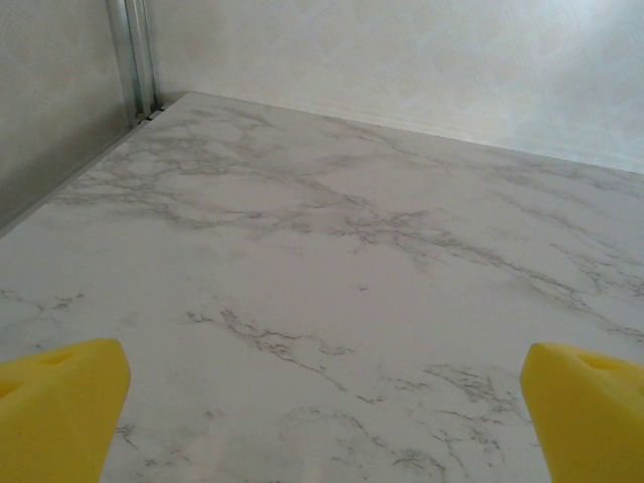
distance camera the spot at pixel (387, 140)
[centimeters] Just the number.
44.9
Along the viewing direction, how far away is the spot at pixel (454, 201) (centimeters)? Just the number.
36.3
Tell me the distance between the camera and the spot at pixel (384, 239). [centimeters] Just the number.
30.6
How far is the spot at pixel (384, 239) located from the spot at pixel (416, 308) (centimeters)? Just the number.
6.9
For the spot at pixel (609, 439) and the spot at pixel (79, 107), which is farther from the camera?
spot at pixel (79, 107)
Report the depth value at the spot at pixel (242, 162). [centimeters] Just the number.
37.3
How far from the camera would you say the spot at pixel (416, 308) is (centimeters)? Just the number.
25.6
